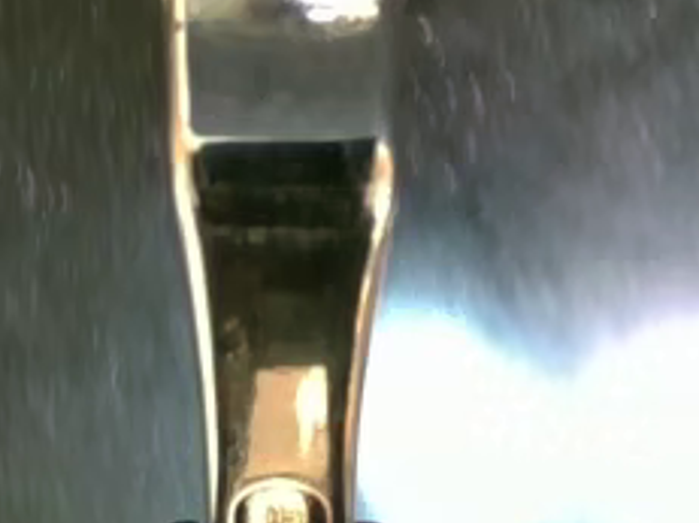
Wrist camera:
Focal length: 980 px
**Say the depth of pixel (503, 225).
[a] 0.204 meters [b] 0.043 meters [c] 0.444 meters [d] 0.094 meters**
[a] 0.204 meters

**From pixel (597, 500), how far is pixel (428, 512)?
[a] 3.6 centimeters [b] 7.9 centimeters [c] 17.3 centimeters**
[a] 3.6 centimeters

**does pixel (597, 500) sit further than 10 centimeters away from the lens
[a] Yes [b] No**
[a] Yes

